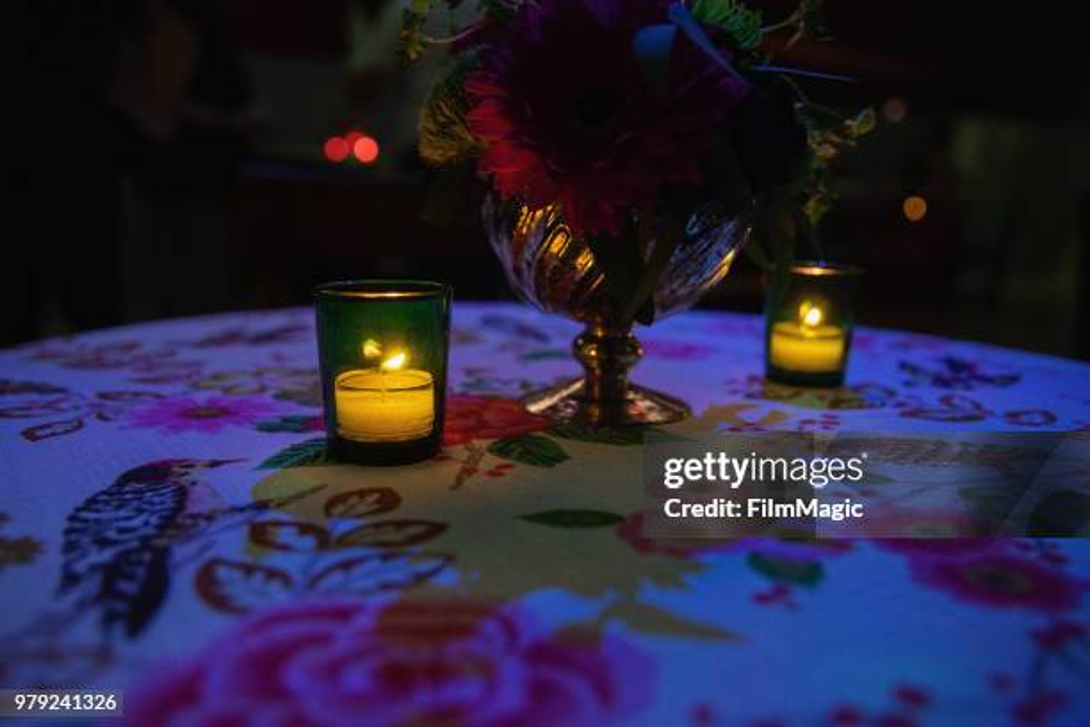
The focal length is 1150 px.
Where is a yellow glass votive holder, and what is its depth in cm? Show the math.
Position in the image: (811, 325)
Opposite edges: (797, 383), (825, 262)
Apparent size = sqrt((825 - 797)^2 + (383 - 262)^2) = 124 px
Actual size: about 7.4 cm
Distance = focal length * actual size / apparent size = 1150 * 7.4 / 124 = 68.6 cm
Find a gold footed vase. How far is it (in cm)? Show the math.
Position in the image: (608, 302)
Opposite edges: (494, 195), (686, 416)
Apparent size = sqrt((686 - 494)^2 + (416 - 195)^2) = 293 px
Actual size: about 15.3 cm
Distance = focal length * actual size / apparent size = 1150 * 15.3 / 293 = 60.1 cm
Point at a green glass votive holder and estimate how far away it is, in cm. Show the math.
Position in the image: (383, 367)
Opposite edges: (382, 280), (385, 464)
Apparent size = sqrt((385 - 382)^2 + (464 - 280)^2) = 184 px
Actual size: about 8.4 cm
Distance = focal length * actual size / apparent size = 1150 * 8.4 / 184 = 52.5 cm
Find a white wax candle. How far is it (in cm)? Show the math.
Position in the image: (385, 405)
Opposite edges: (337, 405), (433, 405)
Apparent size = 433 - 337 = 96 px
Actual size: about 4.4 cm
Distance = focal length * actual size / apparent size = 1150 * 4.4 / 96 = 52.7 cm
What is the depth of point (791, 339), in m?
0.691
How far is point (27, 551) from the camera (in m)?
0.435
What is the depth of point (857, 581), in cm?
42.7
